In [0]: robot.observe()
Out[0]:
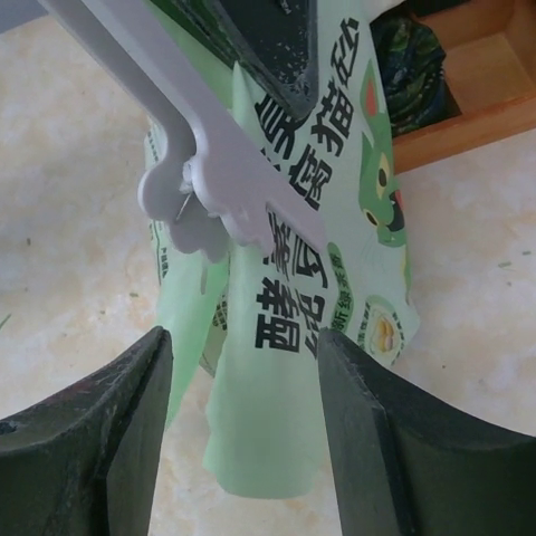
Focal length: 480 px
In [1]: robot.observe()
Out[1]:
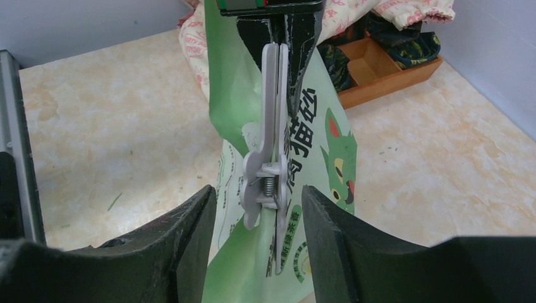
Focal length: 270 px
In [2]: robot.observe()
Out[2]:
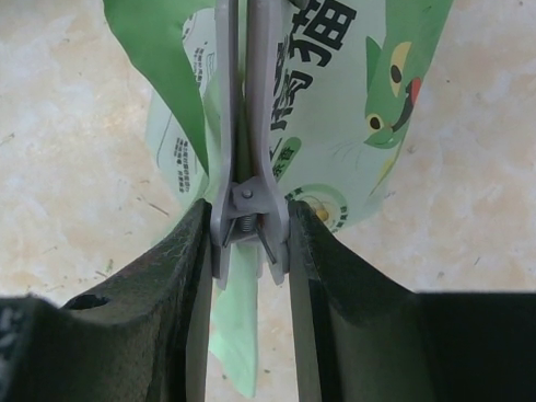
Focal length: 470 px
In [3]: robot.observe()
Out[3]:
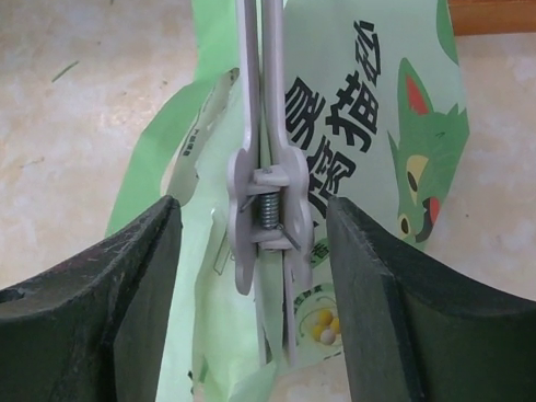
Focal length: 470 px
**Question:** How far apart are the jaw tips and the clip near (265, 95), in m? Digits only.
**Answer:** 0.037

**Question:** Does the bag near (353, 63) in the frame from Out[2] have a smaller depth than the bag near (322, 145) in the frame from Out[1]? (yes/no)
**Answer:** yes

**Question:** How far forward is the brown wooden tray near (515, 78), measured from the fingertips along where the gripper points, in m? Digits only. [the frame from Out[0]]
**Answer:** 0.276

